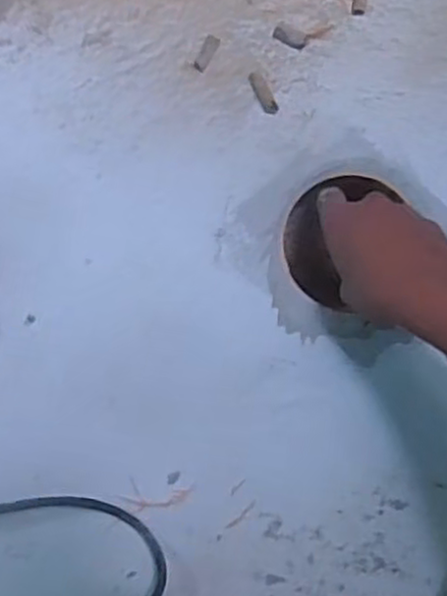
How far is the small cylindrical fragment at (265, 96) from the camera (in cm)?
52.2
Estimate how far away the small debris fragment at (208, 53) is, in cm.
51.6
